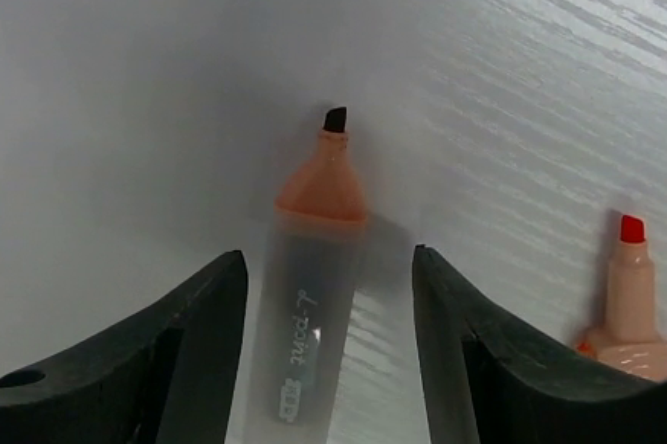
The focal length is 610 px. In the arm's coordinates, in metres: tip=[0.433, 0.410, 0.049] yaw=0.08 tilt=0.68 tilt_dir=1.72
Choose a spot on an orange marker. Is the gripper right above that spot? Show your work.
Orange marker: at (321, 209)
Where the gripper would land: (328, 259)
Error right in the image ≈ -0.002 m
Error up in the image ≈ 0.013 m
Image right, in the arm's axes = (cos(yaw), sin(yaw)) = (cos(0.08), sin(0.08)) = (0.997, 0.080)
Image up, in the arm's axes = (-sin(yaw), cos(yaw)) = (-0.080, 0.997)
Move = error right × image right + error up × image up = -0.002 × (0.997, 0.080) + 0.013 × (-0.080, 0.997) = (-0.003, 0.013) m
Target = tip + move = (0.433, 0.410) + (-0.003, 0.013) = (0.430, 0.423) m
Distance to move = √((-0.003)² + 0.013²) = 0.013 m
Lined up (within 0.02 m)? 0.013 < 0.02, so yes
